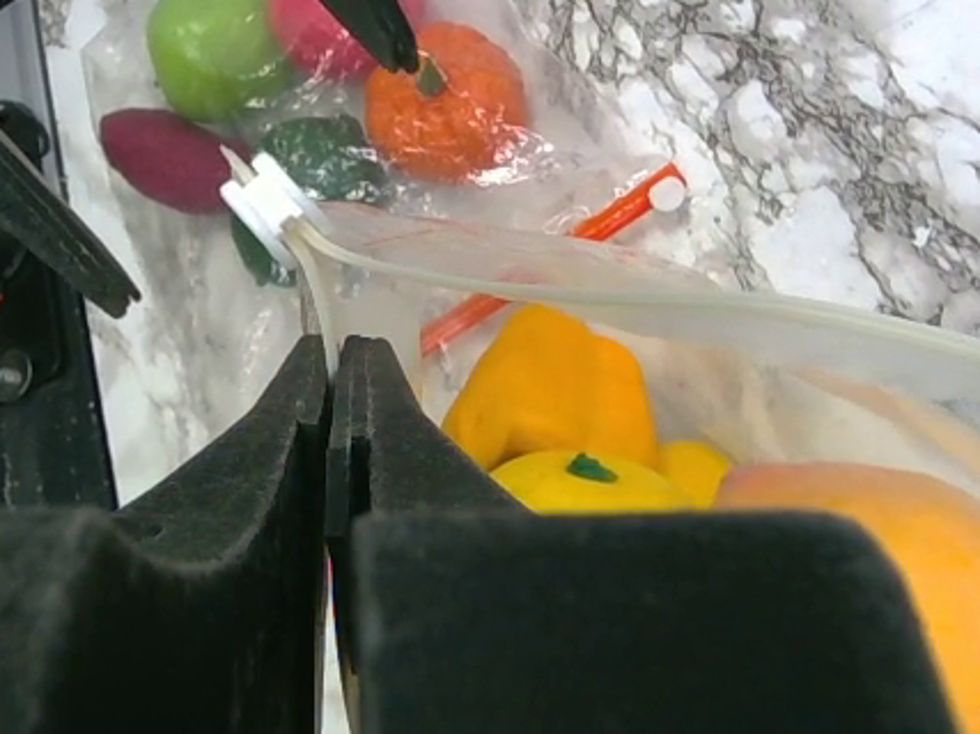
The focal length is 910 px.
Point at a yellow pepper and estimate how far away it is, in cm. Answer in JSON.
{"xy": [554, 384], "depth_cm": 30.2}
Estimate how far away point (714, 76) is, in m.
0.418
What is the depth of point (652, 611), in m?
0.032
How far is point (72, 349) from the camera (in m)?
0.517
